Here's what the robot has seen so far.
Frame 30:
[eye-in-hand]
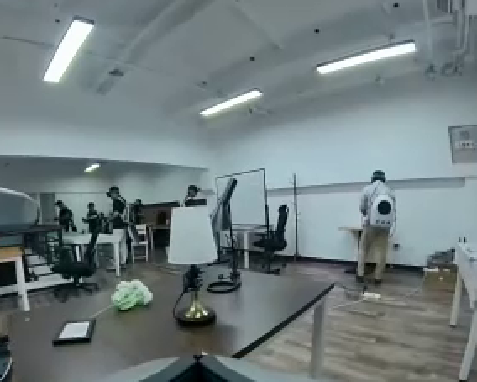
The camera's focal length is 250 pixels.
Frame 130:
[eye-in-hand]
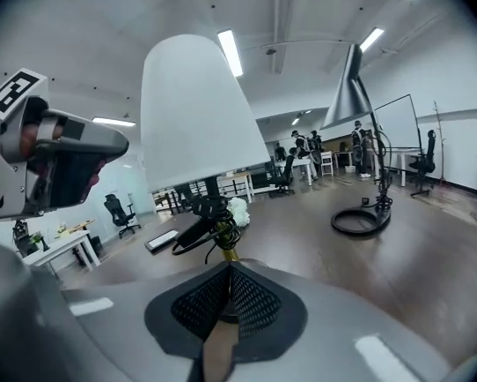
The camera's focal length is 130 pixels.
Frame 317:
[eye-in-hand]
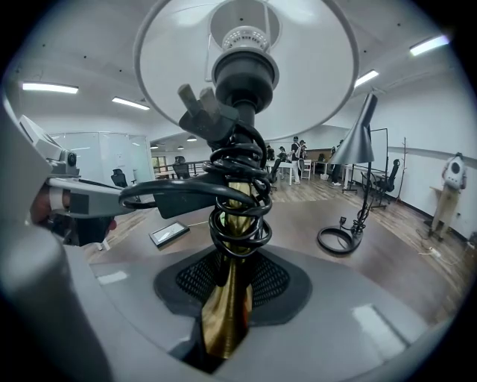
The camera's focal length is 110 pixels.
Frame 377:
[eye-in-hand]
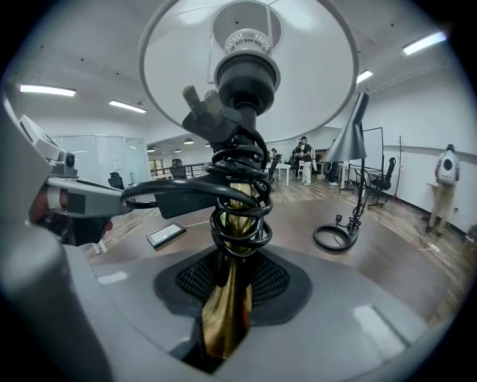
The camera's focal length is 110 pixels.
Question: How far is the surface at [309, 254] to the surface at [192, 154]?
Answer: 4.94 metres

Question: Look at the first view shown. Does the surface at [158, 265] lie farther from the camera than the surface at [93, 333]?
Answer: Yes

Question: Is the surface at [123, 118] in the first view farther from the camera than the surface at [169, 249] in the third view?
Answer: Yes

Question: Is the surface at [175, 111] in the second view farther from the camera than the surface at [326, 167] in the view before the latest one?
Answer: No

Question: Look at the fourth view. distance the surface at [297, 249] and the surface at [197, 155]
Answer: 4.82 metres

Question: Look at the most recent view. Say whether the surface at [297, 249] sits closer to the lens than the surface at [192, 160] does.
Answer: Yes

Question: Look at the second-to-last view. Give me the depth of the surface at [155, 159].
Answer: 4.31 metres

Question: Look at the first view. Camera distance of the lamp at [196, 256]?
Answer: 0.70 metres

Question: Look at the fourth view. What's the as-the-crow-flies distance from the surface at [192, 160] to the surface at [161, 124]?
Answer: 1.83 metres

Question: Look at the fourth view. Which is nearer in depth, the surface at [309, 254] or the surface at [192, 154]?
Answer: The surface at [309, 254]

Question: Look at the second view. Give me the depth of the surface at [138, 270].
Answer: 0.29 metres

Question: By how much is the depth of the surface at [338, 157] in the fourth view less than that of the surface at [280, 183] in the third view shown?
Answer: 3.48 metres

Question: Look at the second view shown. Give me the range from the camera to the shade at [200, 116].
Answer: 0.10 metres

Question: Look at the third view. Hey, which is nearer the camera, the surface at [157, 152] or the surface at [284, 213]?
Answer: The surface at [284, 213]

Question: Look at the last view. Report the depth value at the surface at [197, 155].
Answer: 4.46 metres

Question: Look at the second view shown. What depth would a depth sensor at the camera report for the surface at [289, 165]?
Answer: 2.72 metres

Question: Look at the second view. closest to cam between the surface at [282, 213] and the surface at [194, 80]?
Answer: The surface at [194, 80]

